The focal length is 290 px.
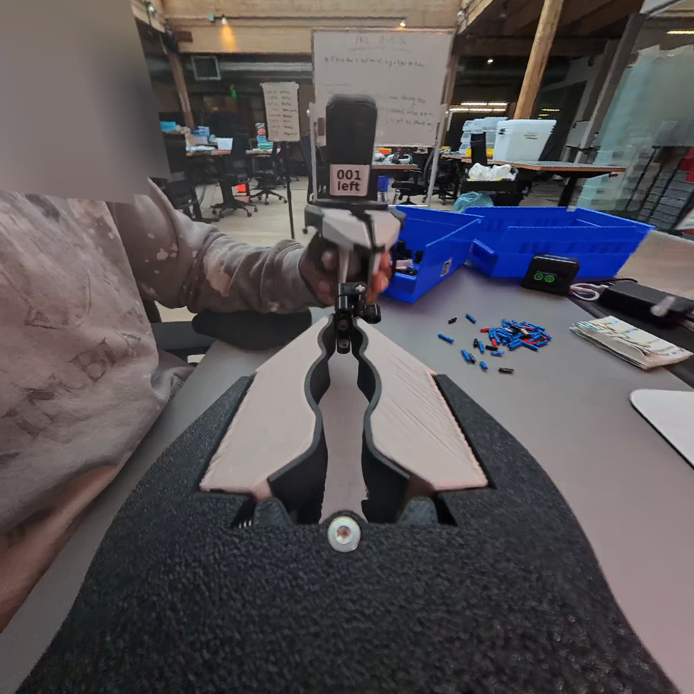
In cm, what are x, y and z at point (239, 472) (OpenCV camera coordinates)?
(-2.4, 2.8, 6.6)

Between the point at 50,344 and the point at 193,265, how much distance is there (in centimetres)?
22.1

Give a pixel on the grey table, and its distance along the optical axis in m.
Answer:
[526,413], 0.297 m

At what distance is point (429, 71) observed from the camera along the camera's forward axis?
193.8 cm

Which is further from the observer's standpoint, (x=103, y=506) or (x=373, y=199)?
(x=373, y=199)

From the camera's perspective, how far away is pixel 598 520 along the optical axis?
0.212m

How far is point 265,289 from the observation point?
15.52 inches

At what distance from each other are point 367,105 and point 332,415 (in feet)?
0.920

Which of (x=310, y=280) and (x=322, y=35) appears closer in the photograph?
(x=310, y=280)

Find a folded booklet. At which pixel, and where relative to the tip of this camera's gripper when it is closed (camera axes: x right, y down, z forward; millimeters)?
[630, 341], offset (378, 7, 235)

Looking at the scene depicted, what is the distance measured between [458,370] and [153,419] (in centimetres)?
32.6

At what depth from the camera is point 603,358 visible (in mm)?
376

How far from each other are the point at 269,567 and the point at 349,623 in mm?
15

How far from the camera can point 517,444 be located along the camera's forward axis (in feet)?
0.239

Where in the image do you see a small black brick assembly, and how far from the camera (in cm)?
(351, 308), 13.7 cm

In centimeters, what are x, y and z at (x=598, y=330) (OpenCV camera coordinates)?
(35.3, -2.3, 41.0)

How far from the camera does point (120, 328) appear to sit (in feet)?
0.948

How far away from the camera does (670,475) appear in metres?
0.241

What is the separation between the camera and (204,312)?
0.442 meters

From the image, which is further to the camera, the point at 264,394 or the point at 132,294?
the point at 132,294
